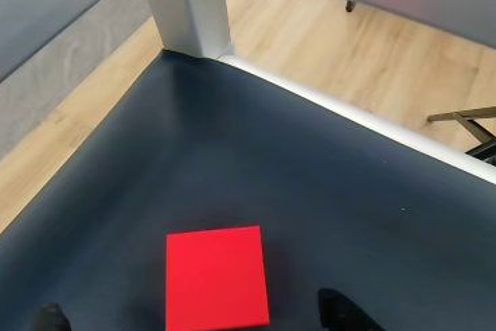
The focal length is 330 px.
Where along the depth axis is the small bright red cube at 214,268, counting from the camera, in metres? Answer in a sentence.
Seen from the camera, the small bright red cube at 214,268 lies at a depth of 0.101 metres.
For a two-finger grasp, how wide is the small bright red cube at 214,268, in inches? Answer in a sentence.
The real width of the small bright red cube at 214,268 is roughly 1.2 inches.
